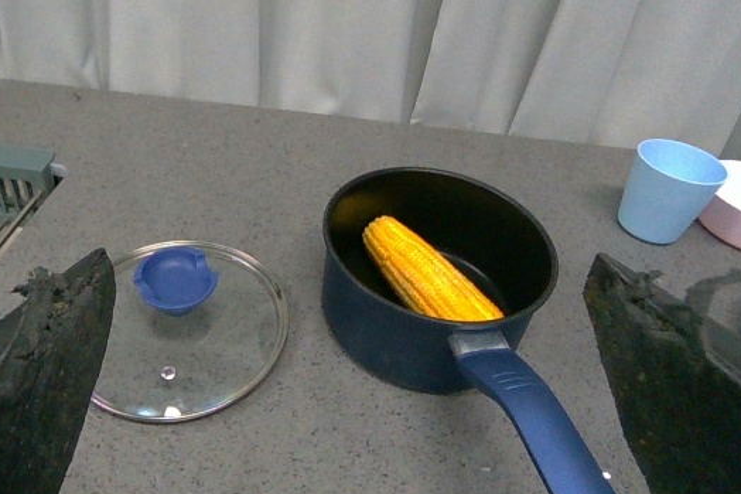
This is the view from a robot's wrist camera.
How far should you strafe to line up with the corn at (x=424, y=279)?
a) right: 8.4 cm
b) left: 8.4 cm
a) right: 8.4 cm
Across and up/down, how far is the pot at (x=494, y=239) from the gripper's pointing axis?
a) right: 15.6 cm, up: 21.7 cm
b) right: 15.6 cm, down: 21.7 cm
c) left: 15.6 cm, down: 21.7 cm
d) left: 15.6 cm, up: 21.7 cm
b) right: 15.6 cm, down: 21.7 cm
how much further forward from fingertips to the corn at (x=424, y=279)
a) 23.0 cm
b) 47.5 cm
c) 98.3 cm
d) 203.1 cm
a) 23.0 cm
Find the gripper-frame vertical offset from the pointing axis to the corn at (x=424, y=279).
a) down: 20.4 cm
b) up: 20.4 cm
a) down: 20.4 cm
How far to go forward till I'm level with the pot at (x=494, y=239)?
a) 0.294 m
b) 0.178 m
a) 0.294 m
